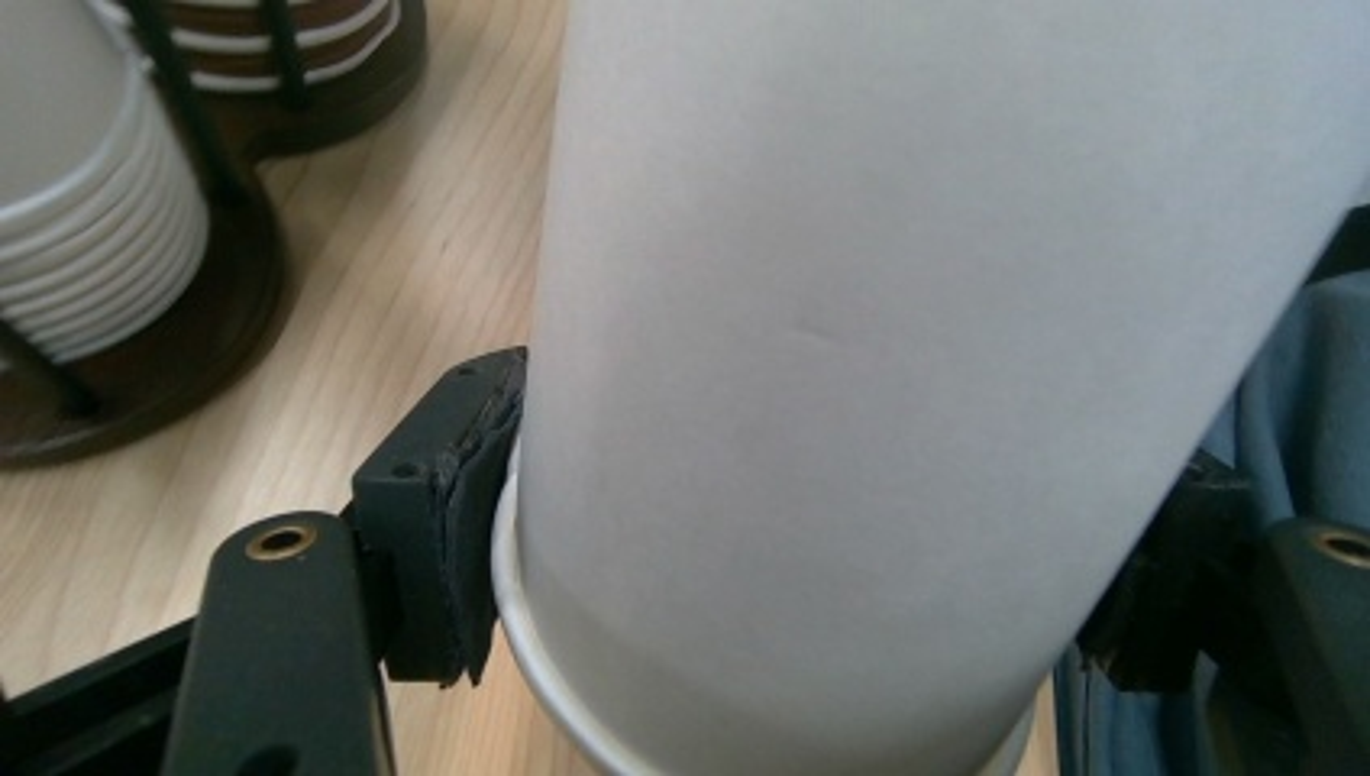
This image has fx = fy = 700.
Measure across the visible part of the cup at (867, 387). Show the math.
Actual size ~ 5.7 cm
Edges: (528, 387), (1232, 387)
Apparent size = 1232 - 528 = 704 px
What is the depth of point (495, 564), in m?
0.078
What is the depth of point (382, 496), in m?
0.068
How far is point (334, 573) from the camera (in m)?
0.061
